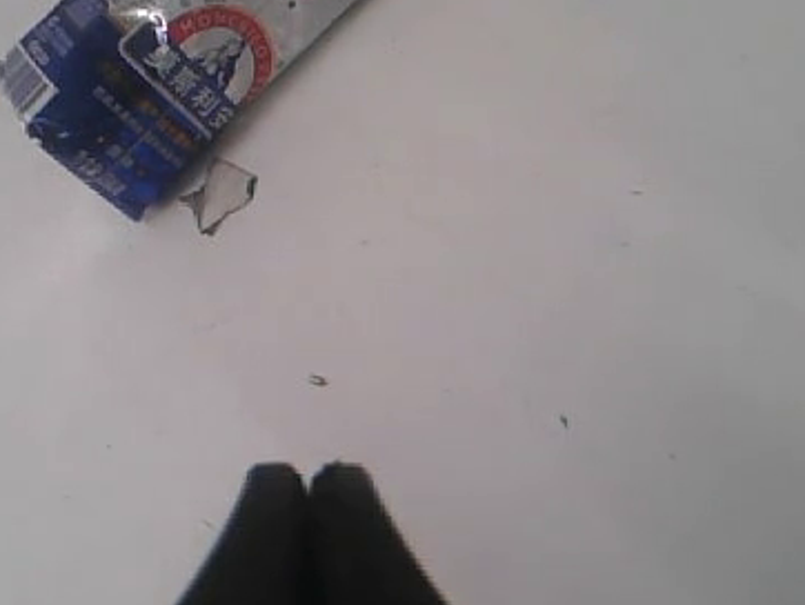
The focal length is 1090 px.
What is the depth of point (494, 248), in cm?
24.7
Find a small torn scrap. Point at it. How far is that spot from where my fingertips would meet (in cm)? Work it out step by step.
Where the fingertips would meet: at (307, 545), depth ~ 12.0 cm
Small torn scrap: at (230, 190), depth ~ 29.9 cm
Forward = object depth - fingertip depth = 29.9 - 12.0 = 17.9 cm
Right of the fingertips ~ -1.9 cm
Down from the fingertips ~ -4.9 cm
Total distance = sqrt(forward**2 + right**2 + down**2) = sqrt(17.9**2 + (-1.9)**2 + (-4.9)**2) = 18.7 cm
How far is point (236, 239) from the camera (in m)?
0.289
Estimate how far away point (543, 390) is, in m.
0.224
